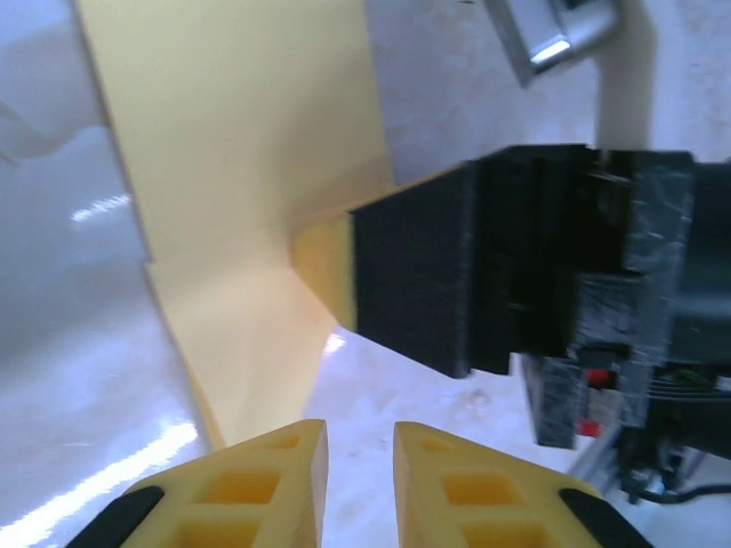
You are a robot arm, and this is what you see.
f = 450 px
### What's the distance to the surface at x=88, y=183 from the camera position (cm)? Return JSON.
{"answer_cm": 11.8}

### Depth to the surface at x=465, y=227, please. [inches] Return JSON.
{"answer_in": 4.3}

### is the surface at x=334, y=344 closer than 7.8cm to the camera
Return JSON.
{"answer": false}

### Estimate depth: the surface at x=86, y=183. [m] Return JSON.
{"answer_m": 0.118}

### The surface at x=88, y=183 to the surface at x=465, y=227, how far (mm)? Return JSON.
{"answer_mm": 99}

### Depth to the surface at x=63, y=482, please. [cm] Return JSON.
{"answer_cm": 12.1}

